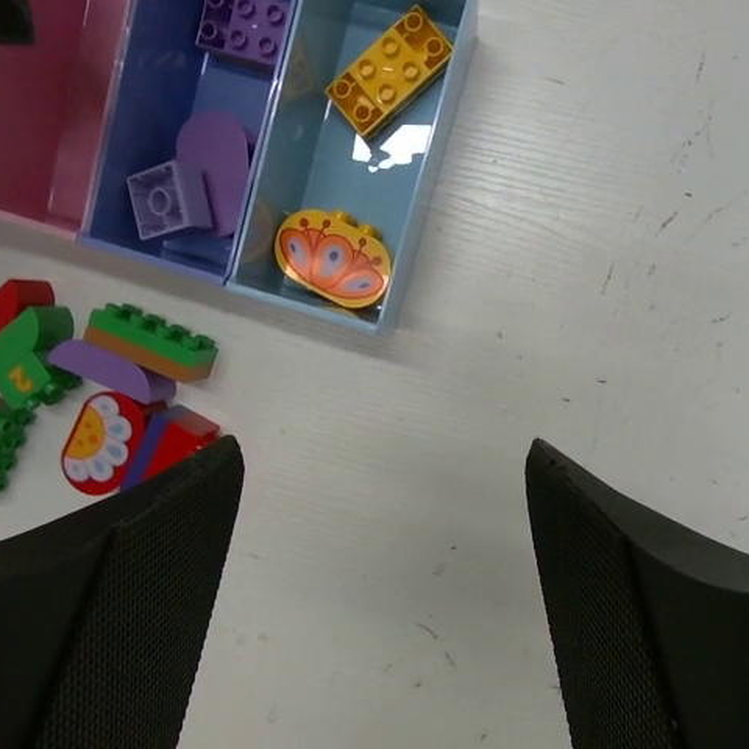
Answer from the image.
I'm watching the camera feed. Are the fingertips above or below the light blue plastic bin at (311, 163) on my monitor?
Below.

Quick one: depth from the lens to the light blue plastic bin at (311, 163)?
13.3 inches.

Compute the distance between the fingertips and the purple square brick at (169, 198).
8.5 inches.

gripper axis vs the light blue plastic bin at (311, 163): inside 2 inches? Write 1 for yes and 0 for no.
0

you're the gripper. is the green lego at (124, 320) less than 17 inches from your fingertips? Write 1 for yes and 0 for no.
1

